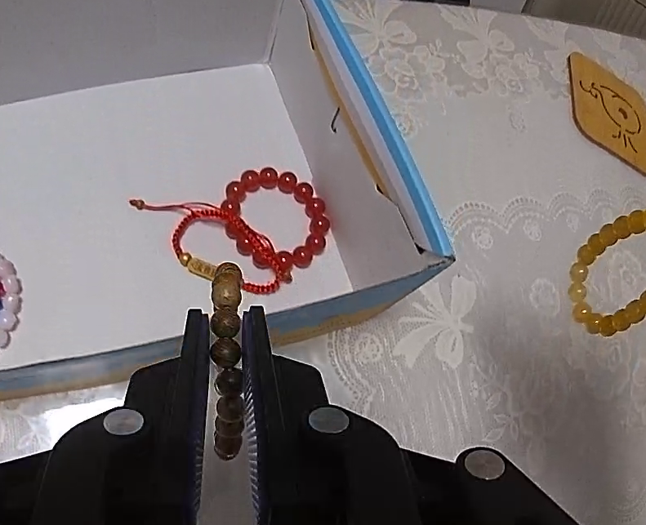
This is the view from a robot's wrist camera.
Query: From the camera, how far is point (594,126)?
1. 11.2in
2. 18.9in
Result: 2. 18.9in
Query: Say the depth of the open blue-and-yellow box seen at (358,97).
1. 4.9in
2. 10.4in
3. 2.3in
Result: 2. 10.4in
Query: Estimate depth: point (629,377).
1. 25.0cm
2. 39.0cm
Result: 2. 39.0cm
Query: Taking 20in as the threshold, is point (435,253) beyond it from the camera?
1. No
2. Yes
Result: 1. No
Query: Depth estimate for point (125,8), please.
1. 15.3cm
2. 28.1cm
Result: 2. 28.1cm
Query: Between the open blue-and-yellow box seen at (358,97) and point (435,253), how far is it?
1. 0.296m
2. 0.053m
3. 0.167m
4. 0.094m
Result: 4. 0.094m
